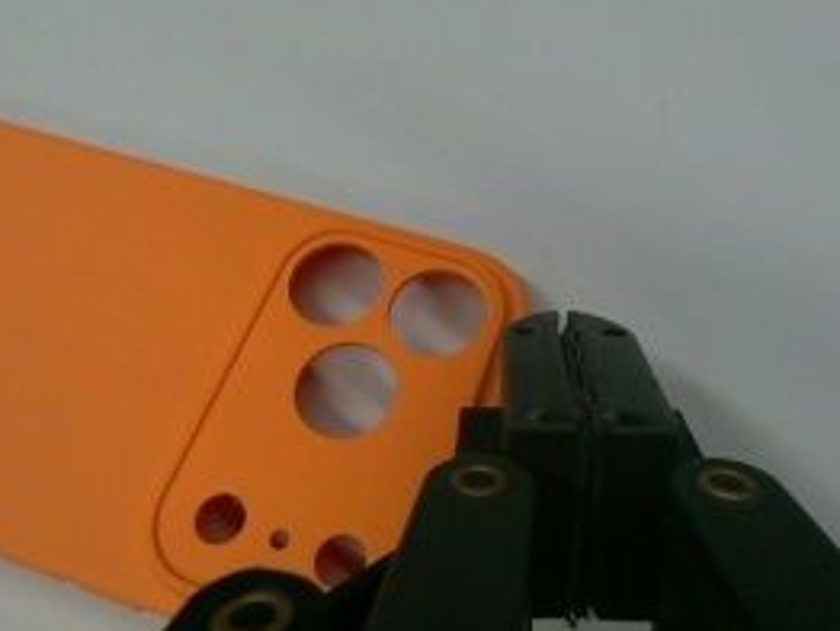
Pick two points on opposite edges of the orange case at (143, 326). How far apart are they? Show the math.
True span ≈ 7.6 cm
Opposite edges: (75, 579), (184, 174)
Span in the image = √((184 − 75)² + (579 − 174)²) = 419 px
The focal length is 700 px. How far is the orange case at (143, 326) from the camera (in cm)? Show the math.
Distance = focal length × true span / span in the image = 700 × 7.6 / 419 = 12.7 cm
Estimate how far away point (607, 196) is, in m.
0.147
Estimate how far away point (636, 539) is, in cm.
7.0
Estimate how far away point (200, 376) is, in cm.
11.9
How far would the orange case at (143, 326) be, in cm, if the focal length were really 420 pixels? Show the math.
Distance = focal length × true span / span in the image = 420 × 7.6 / 419 = 7.6 cm
